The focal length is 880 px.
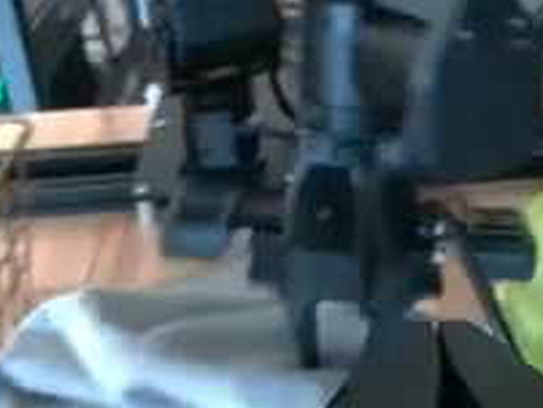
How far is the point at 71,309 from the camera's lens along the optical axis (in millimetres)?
465

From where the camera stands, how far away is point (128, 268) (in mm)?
586

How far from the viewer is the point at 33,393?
46.1 centimetres

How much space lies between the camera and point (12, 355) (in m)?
0.46

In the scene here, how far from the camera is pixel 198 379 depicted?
43.5 cm

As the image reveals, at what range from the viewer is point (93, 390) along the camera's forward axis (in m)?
0.45

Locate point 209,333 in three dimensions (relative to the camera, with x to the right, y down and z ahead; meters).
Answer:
(-0.031, 0.067, 0.454)

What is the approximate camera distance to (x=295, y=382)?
1.422ft

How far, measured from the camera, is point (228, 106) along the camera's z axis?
62.4cm

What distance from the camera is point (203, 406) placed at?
435 mm

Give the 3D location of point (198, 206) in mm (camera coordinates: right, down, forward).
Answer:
(-48, 2, 609)

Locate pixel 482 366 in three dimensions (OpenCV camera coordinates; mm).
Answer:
(22, 17, 88)
